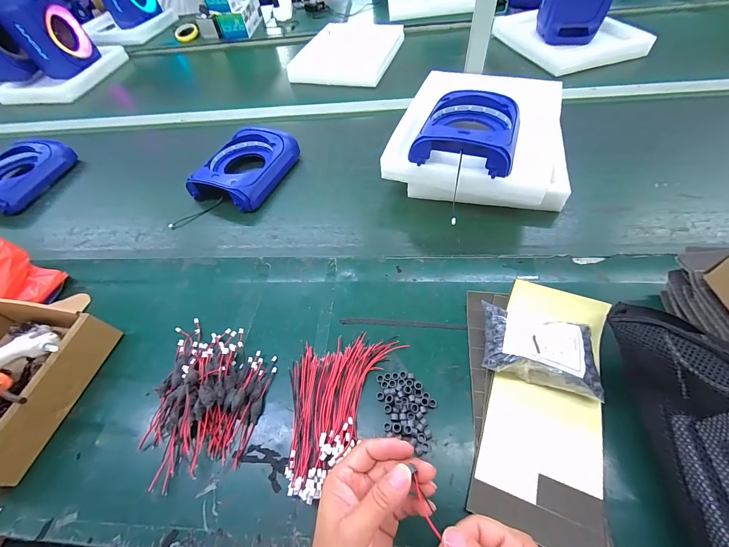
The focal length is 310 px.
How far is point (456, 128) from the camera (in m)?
0.538
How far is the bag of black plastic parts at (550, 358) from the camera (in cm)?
39.7
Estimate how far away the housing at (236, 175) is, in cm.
70.4
